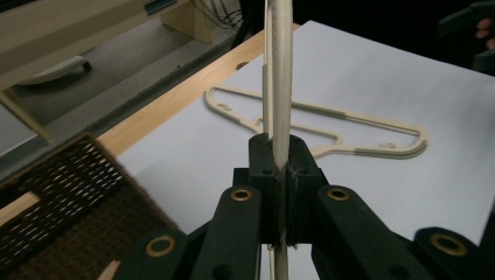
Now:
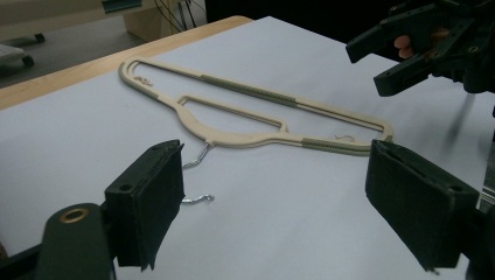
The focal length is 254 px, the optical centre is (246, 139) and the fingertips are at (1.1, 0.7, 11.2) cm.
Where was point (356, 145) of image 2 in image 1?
[397, 151]
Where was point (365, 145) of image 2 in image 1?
[404, 150]
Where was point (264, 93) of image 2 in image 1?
[319, 110]
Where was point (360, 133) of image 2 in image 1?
[399, 139]
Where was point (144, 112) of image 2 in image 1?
[232, 134]
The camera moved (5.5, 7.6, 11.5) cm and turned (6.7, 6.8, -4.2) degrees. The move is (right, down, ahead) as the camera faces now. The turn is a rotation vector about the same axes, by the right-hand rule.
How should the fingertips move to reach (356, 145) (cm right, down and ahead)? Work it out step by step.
Match in image 1: (397, 151)
Lens distortion: small
Corrected for the turn = (397, 151) rotated by (-6.7, -6.8, 4.2) degrees = (358, 189)
Parallax in y = 189 - 145 = 44 px
Pixels from centre = 189 - 139 = 50 px
Depth = (focal length * move down - pixels from centre * move ahead) / parallax = (254 * 7.6 - 50 * 11.5) / 44 = (1930.4 - 575) / 44 = 1355.4 / 44 = 30.8 cm
Right of the camera = (x - centre x) * depth / focal length = (356 - 246) * 30.8 / 254 = 13.3 cm
Down from the camera = (y - centre y) * depth / focal length = (145 - 139) * 30.8 / 254 = 0.7 cm
From the fingertips = (right, down, depth) - fingertips = (13.3, 0.7, 30.8) - (1.1, 0.7, 11.2) = (12.2, 0.0, 19.6) cm
Between the fingers? no
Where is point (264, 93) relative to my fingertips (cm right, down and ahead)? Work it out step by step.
Match in image 1: (319, 110)
Lens distortion: small
Corrected for the turn = (319, 110) rotated by (-6.7, -6.8, 4.2) degrees = (288, 144)
Parallax in y = 144 - 93 = 51 px
Pixels from centre = 144 - 139 = 5 px
Depth = (focal length * move down - pixels from centre * move ahead) / parallax = (254 * 7.6 - 5 * 11.5) / 51 = (1930.4 - 57.5) / 51 = 1872.9 / 51 = 36.7 cm
Right of the camera = (x - centre x) * depth / focal length = (264 - 246) * 36.7 / 254 = 2.6 cm
Down from the camera = (y - centre y) * depth / focal length = (93 - 139) * 36.7 / 254 = -6.6 cm
From the fingertips = (right, down, depth) - fingertips = (2.6, -6.6, 36.7) - (1.1, 0.7, 11.2) = (1.5, -7.3, 25.5) cm
Between the fingers? no
